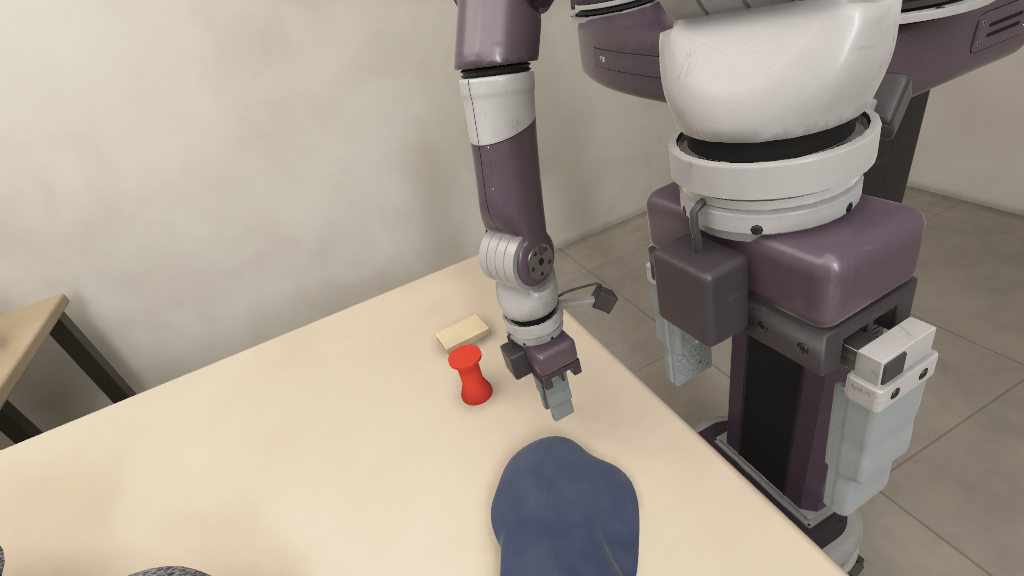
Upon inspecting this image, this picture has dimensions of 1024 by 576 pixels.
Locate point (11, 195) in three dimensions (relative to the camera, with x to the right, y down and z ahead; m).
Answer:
(-1.635, -0.302, 1.629)

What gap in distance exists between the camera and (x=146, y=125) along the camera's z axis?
1.696m

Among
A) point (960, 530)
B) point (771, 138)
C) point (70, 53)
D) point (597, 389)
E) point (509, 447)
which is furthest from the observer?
point (70, 53)

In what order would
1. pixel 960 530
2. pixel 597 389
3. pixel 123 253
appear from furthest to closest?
pixel 123 253 > pixel 960 530 > pixel 597 389

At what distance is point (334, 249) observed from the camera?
2154mm

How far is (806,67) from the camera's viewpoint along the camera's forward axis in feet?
0.477

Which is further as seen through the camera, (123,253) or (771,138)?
(123,253)

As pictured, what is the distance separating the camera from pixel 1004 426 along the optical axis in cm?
137.0

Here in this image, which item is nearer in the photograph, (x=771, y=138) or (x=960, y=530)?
(x=771, y=138)

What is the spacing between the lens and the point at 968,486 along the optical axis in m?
1.262

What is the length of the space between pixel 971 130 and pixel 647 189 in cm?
137.2

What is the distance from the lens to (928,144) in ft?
7.578

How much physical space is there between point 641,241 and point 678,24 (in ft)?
8.047

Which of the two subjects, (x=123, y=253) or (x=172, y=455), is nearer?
(x=172, y=455)

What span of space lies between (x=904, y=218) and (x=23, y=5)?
85.55 inches

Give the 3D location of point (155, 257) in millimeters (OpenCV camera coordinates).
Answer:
(-1345, -115, 1882)

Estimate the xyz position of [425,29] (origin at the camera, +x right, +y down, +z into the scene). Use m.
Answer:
(-0.334, -0.999, 1.926)

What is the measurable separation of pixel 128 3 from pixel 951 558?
2.690 metres

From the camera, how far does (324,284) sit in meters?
2.204

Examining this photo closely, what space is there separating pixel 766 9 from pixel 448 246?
2261 mm

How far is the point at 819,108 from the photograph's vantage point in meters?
0.150

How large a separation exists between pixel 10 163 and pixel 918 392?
2.292 meters

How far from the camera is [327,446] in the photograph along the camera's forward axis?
781mm
